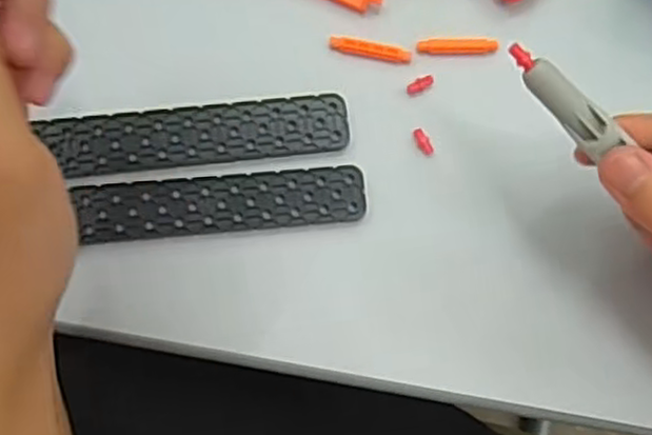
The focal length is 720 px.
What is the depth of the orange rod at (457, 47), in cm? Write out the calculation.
Endpoints: (415, 47), (498, 47)
Real span ≈ 3.8 cm
Span in pixels = 498 - 415 = 83 px
Distance from the camera = focal length × real span / span in pixels = 720 × 3.8 / 83 = 33.0 cm
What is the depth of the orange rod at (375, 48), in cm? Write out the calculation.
Endpoints: (328, 42), (412, 58)
Real span ≈ 3.9 cm
Span in pixels = √((412 - 328)² + (58 - 42)²) = 86 px
Distance from the camera = focal length × real span / span in pixels = 720 × 3.9 / 86 = 32.7 cm
